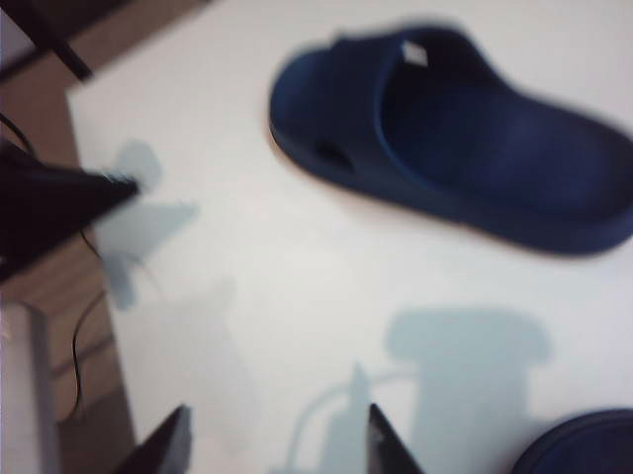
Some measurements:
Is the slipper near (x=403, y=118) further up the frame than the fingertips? Yes
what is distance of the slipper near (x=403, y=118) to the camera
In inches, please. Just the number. 12.1
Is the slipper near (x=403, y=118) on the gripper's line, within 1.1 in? No
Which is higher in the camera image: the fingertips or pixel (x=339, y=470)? The fingertips
